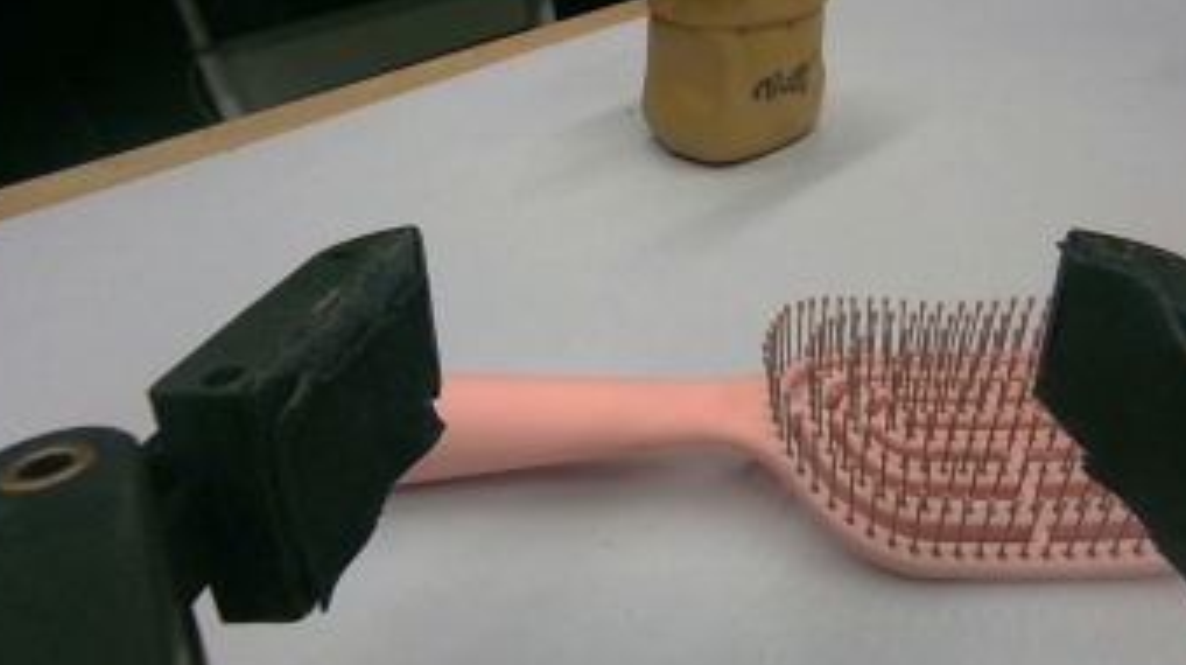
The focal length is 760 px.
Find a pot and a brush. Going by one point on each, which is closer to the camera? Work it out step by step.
Pot: pixel (736, 50), depth ≈ 30.7 cm
Brush: pixel (858, 442), depth ≈ 17.9 cm
Comparison: 17.9 < 30.7
Closer: brush
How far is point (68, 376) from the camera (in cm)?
24.1
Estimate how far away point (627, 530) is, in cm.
18.6
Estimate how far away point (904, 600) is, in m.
0.167
